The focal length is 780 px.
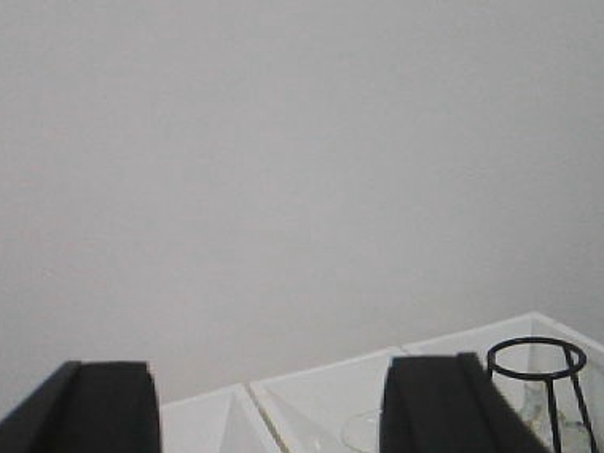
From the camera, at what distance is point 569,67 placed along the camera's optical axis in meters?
0.848

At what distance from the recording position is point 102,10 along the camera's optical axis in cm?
69.4

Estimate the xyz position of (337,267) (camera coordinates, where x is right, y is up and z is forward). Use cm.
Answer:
(3.6, -4.2, 81.5)

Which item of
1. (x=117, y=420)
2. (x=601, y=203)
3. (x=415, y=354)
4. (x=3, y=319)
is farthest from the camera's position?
(x=601, y=203)

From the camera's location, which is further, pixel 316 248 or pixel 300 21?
pixel 316 248

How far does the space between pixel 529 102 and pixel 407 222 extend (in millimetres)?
182

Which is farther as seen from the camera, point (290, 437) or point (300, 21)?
point (300, 21)

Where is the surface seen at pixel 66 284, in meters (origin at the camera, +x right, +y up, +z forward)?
(-0.223, -0.055, 0.736)

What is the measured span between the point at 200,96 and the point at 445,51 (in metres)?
0.255

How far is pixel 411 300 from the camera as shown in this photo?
85.1cm

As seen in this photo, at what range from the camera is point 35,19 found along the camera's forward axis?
0.680m

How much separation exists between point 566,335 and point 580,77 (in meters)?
0.283

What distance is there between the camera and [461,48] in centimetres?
80.6

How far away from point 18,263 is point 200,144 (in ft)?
0.660

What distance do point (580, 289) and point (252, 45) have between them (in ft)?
1.538

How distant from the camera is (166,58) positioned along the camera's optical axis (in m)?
0.719

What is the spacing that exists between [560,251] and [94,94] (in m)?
0.531

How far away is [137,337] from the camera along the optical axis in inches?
30.19

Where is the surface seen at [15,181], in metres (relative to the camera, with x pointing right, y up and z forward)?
(-0.260, 0.041, 0.703)

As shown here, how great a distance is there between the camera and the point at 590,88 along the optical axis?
0.861 metres

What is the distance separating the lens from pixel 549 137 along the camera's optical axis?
0.859 metres

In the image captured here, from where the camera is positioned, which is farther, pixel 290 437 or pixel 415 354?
pixel 415 354

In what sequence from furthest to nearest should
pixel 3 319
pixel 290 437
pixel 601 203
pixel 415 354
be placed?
pixel 601 203 > pixel 415 354 > pixel 3 319 > pixel 290 437
